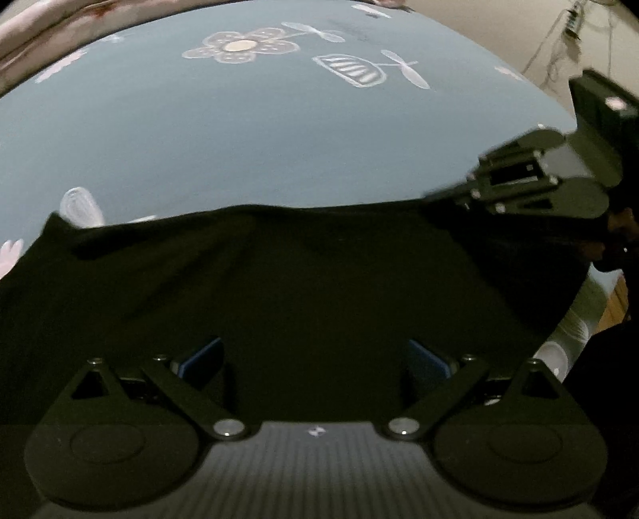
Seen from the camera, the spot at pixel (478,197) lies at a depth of 18.3 cm.
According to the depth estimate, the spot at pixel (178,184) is 21.6 cm from the camera.
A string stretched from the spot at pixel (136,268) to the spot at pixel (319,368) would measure 13.4 cm.
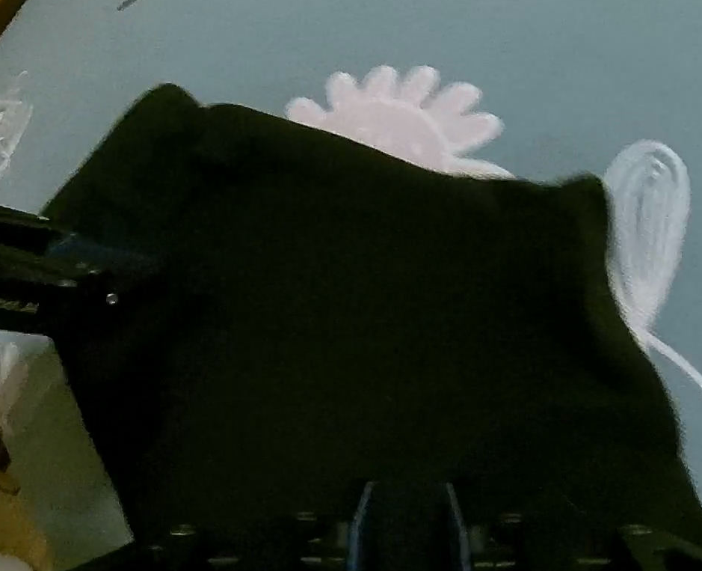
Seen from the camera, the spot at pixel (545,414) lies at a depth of 17.1 cm.
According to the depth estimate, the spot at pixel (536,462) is 16.4 cm from the camera.
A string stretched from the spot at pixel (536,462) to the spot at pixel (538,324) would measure 5.1 cm.
